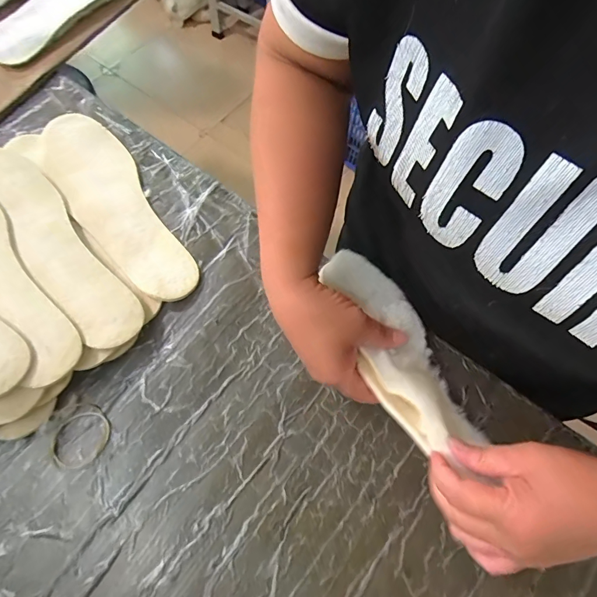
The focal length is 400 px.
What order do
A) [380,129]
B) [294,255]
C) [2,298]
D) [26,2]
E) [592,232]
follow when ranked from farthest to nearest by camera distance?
[26,2] → [2,298] → [294,255] → [380,129] → [592,232]

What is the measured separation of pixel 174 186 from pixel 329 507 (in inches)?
14.87

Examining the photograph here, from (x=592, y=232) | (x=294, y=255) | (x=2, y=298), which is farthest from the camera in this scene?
(x=2, y=298)

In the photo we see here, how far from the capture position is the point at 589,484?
9.88 inches

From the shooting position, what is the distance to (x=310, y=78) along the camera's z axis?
300mm

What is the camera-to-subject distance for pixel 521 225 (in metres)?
0.20

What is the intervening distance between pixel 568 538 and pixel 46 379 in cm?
40.8

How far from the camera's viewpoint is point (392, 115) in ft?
0.77

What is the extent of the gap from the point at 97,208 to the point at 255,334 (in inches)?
8.86

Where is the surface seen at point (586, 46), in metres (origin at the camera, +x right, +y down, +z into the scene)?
(0.112, -0.098, 0.155)

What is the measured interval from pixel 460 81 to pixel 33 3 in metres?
0.61

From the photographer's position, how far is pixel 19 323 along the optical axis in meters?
0.35

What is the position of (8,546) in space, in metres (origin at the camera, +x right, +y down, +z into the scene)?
(-0.242, 0.207, 0.332)

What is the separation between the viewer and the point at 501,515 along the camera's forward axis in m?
0.26

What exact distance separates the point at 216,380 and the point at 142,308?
0.10 m

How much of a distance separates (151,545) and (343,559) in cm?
16.4

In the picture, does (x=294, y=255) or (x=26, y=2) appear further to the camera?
(x=26, y=2)

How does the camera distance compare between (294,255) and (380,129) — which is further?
(294,255)

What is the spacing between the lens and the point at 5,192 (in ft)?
1.33

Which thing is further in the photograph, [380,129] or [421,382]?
[421,382]

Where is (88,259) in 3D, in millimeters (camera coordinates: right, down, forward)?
(-211, -40, 401)

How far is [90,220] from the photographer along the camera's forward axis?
0.43m

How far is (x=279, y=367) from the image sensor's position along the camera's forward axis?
39.9cm
